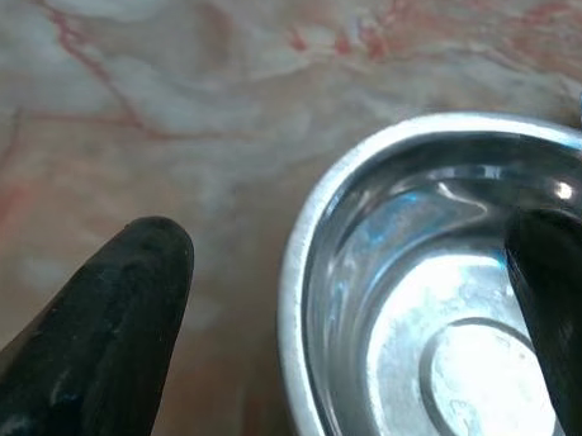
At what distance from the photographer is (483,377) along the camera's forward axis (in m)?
0.156

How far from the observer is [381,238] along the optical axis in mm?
157

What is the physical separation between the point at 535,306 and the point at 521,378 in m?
0.083

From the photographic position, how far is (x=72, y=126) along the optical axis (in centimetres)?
19.5

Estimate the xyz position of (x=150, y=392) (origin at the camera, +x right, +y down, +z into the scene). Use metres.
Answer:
(-0.021, 0.026, 0.078)

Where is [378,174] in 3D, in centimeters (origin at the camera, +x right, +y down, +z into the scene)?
(2.5, -1.2, 14.5)

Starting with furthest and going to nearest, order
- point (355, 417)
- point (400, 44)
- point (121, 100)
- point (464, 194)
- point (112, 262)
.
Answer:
1. point (400, 44)
2. point (121, 100)
3. point (464, 194)
4. point (355, 417)
5. point (112, 262)

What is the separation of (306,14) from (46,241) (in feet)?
0.573

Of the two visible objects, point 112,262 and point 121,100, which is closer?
point 112,262

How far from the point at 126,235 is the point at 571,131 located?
13.6cm

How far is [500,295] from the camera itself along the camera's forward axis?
0.172 meters

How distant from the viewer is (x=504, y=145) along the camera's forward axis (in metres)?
0.153

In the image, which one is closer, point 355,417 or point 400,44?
point 355,417

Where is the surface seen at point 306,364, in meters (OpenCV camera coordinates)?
(0.003, 0.030, 0.105)

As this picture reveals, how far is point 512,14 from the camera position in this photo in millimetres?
307

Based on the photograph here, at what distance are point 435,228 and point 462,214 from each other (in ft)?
0.033

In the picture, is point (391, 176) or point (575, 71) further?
point (575, 71)

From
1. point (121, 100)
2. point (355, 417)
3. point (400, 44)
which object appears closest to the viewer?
point (355, 417)

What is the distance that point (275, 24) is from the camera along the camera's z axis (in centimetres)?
25.7

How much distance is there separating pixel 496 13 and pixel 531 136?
19.0cm

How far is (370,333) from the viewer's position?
157 mm

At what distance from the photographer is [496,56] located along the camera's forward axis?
273 mm

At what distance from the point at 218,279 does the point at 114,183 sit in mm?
52
